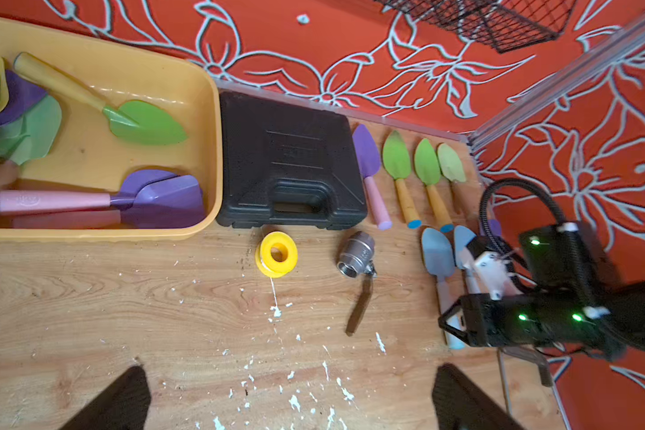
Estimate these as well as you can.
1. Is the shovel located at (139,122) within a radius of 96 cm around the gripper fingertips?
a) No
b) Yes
b
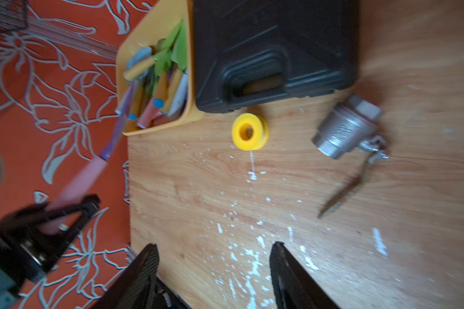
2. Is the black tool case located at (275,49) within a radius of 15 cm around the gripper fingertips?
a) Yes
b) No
b
